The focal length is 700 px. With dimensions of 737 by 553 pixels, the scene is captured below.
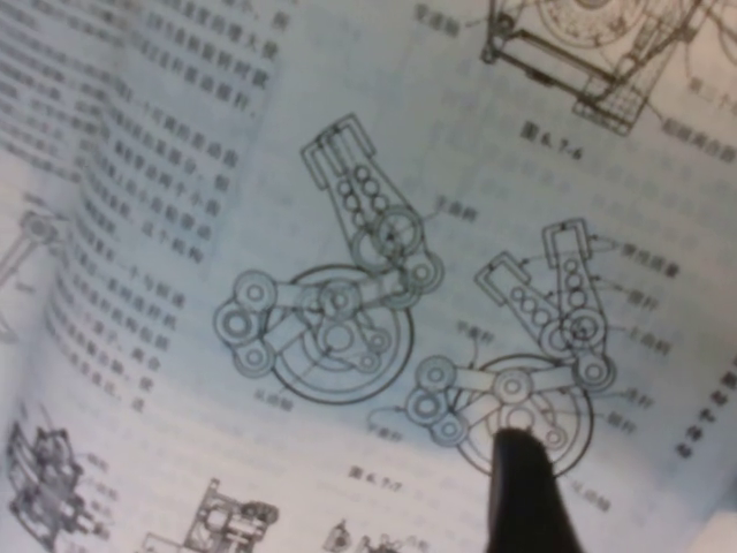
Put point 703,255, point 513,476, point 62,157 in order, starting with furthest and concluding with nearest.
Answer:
point 62,157, point 703,255, point 513,476

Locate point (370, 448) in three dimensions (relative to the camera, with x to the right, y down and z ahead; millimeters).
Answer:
(1, 32, 144)

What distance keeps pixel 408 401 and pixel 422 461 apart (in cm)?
1.3

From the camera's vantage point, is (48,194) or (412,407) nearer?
(412,407)

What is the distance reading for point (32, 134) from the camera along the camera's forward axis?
166mm

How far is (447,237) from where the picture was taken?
0.135 meters

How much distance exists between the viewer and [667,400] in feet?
0.447

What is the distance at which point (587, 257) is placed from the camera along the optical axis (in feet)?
0.437

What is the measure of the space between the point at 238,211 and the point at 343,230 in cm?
2.2

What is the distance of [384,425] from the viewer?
5.62 inches

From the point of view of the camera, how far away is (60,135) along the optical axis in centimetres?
16.5

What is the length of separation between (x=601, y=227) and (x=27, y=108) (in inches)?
5.19

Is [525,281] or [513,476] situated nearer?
[513,476]

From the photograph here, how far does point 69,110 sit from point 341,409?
0.309 feet

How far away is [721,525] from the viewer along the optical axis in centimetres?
13.9

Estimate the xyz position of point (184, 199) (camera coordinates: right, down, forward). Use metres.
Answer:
(-0.037, -0.019, 0.143)

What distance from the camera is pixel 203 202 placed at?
14.2 centimetres

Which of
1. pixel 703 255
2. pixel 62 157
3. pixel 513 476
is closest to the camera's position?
pixel 513 476

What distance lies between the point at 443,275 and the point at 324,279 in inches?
0.94

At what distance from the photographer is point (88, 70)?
0.527 feet

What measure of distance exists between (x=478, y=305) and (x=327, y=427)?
4.0 cm

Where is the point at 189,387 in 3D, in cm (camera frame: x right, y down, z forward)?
(-3.7, 2.0, 14.7)

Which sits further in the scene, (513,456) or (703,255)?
(703,255)
